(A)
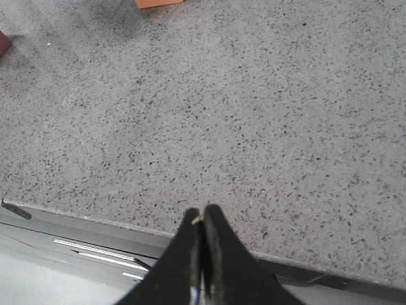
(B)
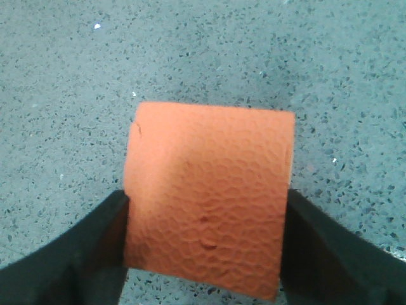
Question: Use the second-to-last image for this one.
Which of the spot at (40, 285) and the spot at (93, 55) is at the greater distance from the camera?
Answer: the spot at (40, 285)

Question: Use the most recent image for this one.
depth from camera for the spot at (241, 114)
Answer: 10.7 cm

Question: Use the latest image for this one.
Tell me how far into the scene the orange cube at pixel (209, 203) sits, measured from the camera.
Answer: 10.0 cm

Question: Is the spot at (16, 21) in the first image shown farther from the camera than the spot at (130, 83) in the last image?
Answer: yep

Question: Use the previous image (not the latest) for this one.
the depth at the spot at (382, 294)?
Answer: 20.2 cm

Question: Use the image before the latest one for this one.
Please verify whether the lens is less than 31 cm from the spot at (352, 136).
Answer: yep

